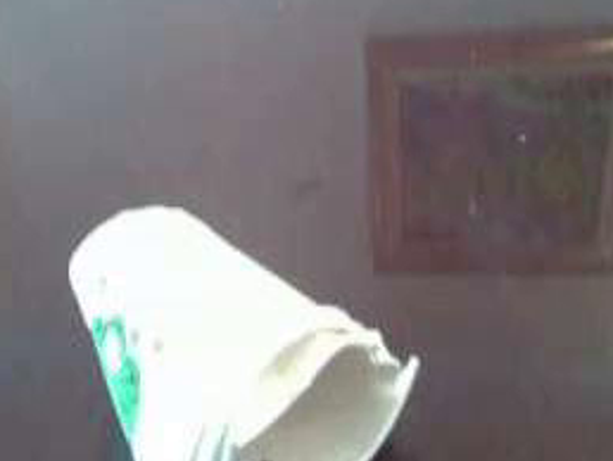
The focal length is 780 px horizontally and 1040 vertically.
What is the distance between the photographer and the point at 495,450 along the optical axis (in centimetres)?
26.2

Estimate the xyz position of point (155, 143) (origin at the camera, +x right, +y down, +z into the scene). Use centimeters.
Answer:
(-8.3, -3.6, 41.7)

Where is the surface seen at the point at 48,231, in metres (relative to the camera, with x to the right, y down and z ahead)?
(-0.128, 0.000, 0.371)

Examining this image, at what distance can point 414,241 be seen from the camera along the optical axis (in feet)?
1.149

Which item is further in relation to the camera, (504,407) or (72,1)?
(72,1)

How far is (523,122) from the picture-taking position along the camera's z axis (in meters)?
0.406

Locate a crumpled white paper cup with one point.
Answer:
[215,367]

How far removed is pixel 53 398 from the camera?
0.297m

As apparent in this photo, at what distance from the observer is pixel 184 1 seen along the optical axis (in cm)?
53.7

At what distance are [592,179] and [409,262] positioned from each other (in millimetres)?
95

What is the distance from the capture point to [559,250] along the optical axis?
0.338 metres

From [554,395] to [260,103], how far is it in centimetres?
21.7

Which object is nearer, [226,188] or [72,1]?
[226,188]

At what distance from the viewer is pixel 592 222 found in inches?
13.75

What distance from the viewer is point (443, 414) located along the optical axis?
0.276 meters

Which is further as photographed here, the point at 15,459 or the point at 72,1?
the point at 72,1

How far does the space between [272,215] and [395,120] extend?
0.088 metres

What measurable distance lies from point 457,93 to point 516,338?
0.154 metres
